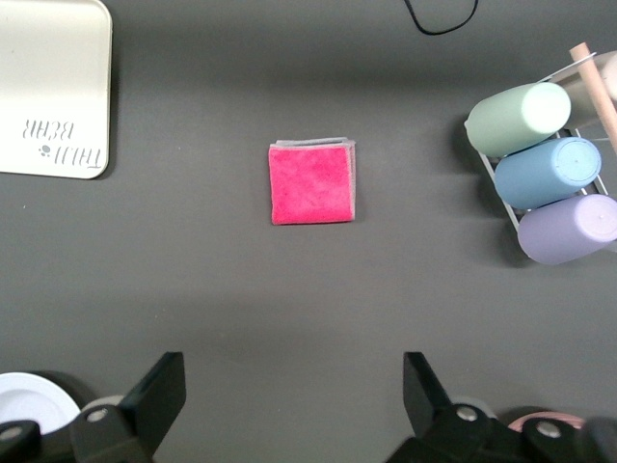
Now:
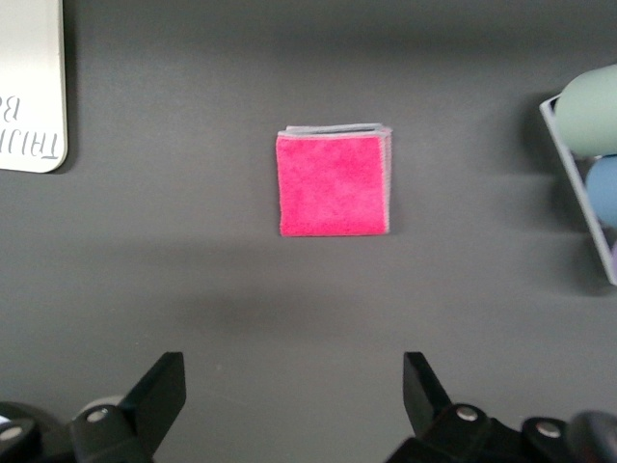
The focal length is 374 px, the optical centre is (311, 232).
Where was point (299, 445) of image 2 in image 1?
[288, 401]
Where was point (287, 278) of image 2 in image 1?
[278, 258]
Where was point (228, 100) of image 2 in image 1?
[232, 122]
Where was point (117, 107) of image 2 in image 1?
[147, 128]
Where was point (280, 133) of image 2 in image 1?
[271, 145]
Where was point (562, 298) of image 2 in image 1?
[492, 270]
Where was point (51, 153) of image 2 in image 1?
[95, 164]
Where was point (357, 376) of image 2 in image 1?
[334, 339]
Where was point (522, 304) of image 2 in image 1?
[461, 275]
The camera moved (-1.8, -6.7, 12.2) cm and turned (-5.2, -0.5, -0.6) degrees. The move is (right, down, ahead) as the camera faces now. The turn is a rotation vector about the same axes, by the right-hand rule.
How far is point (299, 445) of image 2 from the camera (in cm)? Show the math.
Match in image 1: (288, 401)
Lens distortion: small
With the camera's turn undone = (288, 401) rotated by (5.2, 0.5, 0.6) degrees = (291, 361)
Parallax in y = 361 - 445 = -84 px
Pixels from centre = 361 - 232 = 129 px
Depth = (focal length * move down - pixels from centre * move ahead) / parallax = (374 * (-6.7) - 129 * 12.2) / (-84) = (-2505.8 - 1573.8) / (-84) = -4079.6 / (-84) = 48.6 cm
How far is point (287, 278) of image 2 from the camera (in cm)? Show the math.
Match in image 1: (278, 258)
Lens distortion: small
With the camera's turn undone = (278, 258) rotated by (5.2, 0.5, 0.6) degrees = (281, 224)
Parallax in y = 224 - 278 = -54 px
Pixels from centre = 224 - 232 = -8 px
Depth = (focal length * move down - pixels from centre * move ahead) / parallax = (374 * (-6.7) - (-8) * 12.2) / (-54) = (-2505.8 - (-97.6)) / (-54) = -2408.2 / (-54) = 44.6 cm
